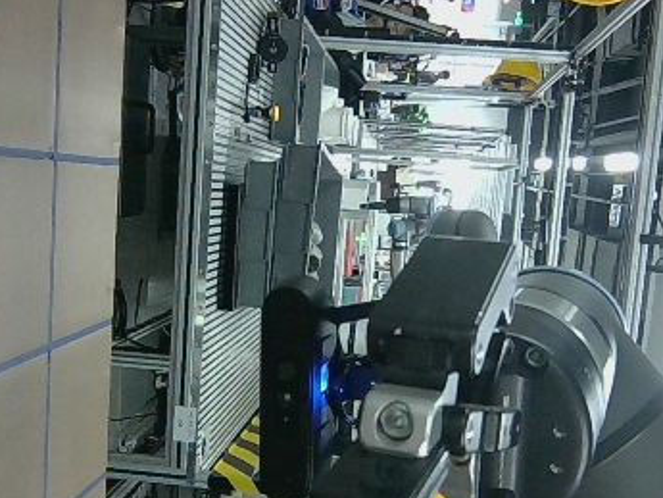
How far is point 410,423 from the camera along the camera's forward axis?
0.231m

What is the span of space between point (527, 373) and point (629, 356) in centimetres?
15.0

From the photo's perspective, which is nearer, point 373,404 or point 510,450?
point 373,404

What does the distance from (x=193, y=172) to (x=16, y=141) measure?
938 millimetres

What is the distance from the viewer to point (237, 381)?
8.033ft

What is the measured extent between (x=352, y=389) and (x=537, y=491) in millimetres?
71

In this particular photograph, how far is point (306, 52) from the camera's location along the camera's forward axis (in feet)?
8.813

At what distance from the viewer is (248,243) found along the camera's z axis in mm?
2209

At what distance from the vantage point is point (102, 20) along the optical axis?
1235mm

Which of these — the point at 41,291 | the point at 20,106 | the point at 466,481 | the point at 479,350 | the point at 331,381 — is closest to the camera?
the point at 479,350

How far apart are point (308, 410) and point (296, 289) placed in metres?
0.044

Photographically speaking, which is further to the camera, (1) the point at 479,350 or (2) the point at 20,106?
(2) the point at 20,106

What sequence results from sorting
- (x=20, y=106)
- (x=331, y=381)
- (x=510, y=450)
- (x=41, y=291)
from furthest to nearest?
(x=41, y=291), (x=20, y=106), (x=331, y=381), (x=510, y=450)

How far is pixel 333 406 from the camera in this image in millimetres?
307

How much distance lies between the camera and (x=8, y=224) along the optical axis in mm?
995

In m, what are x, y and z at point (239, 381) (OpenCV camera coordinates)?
(-0.259, 0.372, 2.481)

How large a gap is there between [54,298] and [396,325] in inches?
39.07

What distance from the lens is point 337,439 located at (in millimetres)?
314

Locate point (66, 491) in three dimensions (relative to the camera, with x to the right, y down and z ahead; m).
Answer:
(-0.368, 0.336, 1.219)

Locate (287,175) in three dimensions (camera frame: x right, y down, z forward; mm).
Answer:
(-110, -180, 2229)

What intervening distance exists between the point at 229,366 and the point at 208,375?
22.9 cm

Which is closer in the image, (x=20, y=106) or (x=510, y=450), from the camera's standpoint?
(x=510, y=450)

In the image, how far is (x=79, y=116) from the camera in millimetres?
1179
